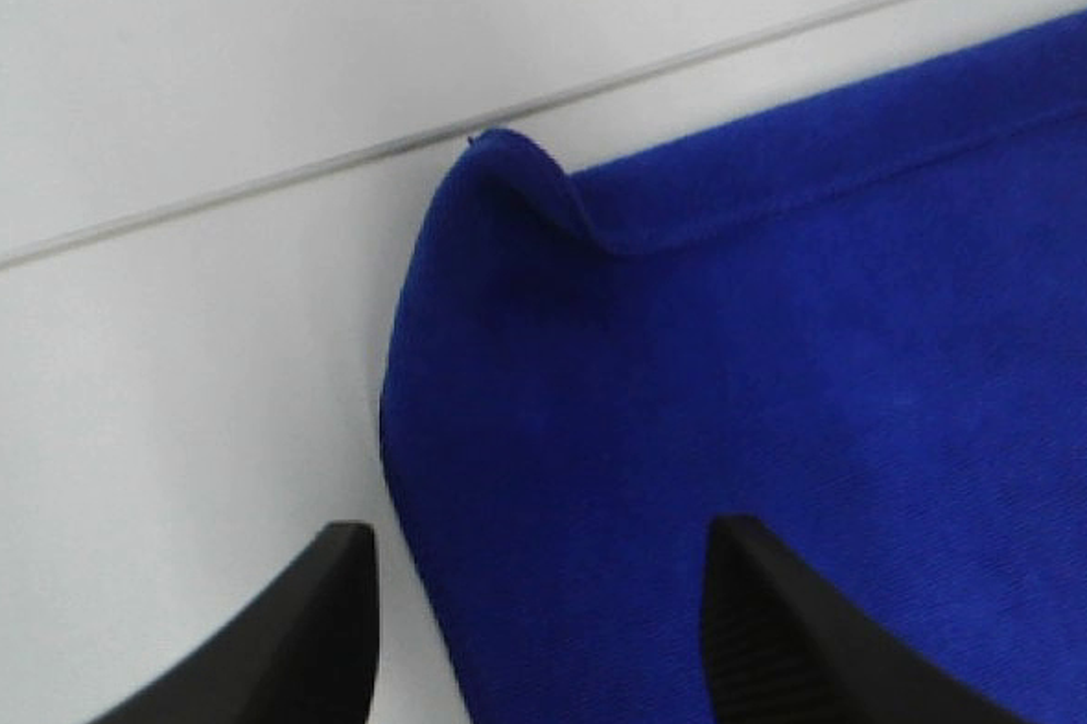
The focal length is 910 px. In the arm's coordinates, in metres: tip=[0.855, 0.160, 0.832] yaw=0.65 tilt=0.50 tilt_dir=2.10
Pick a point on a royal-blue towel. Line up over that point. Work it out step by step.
Royal-blue towel: at (831, 314)
Spot straight below the gripper: (497, 530)
Gap right in the picture ≈ 0.088 m
Gap up in the picture ≈ 0.058 m
Picture right, in the arm's axes = (cos(yaw), sin(yaw)) = (cos(0.65), sin(0.65)) = (0.796, 0.605)
Picture up, in the arm's axes = (-sin(yaw), cos(yaw)) = (-0.605, 0.796)
Move = gap right × picture right + gap up × picture up = 0.088 × (0.796, 0.605) + 0.058 × (-0.605, 0.796) = (0.035, 0.099) m
Goal = tip + move = (0.855, 0.160) + (0.035, 0.099) = (0.890, 0.259) m
Distance to move = √(0.035² + 0.099²) = 0.105 m
Lined up to begin with (within 0.02 m)? 0.105 ≥ 0.02, so no
